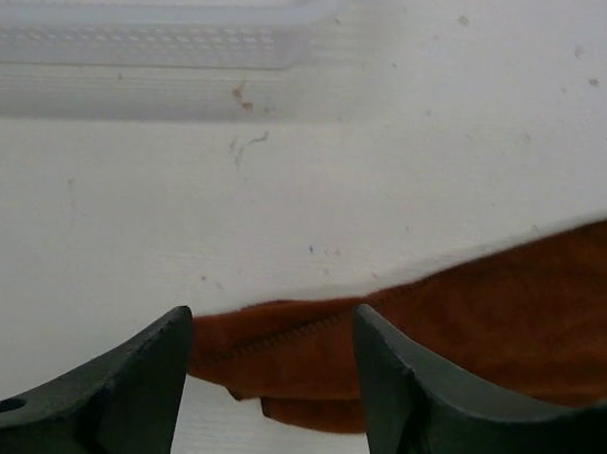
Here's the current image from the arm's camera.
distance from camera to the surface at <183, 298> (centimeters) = 29.7
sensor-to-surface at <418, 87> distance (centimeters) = 33.0
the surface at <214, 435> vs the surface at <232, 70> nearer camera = surface at <214, 435>
